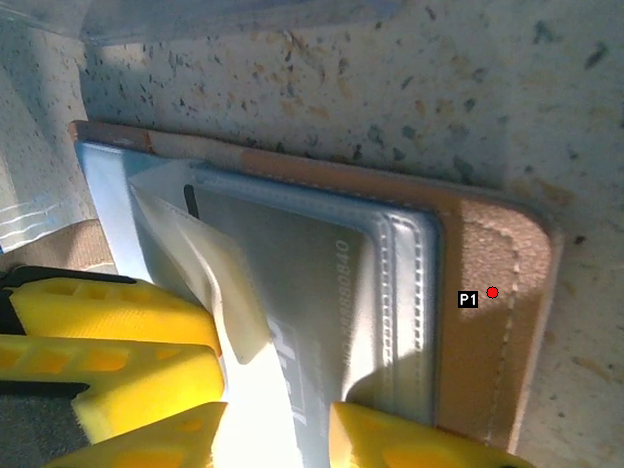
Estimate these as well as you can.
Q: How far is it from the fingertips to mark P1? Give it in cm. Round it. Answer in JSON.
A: {"result_cm": 5}
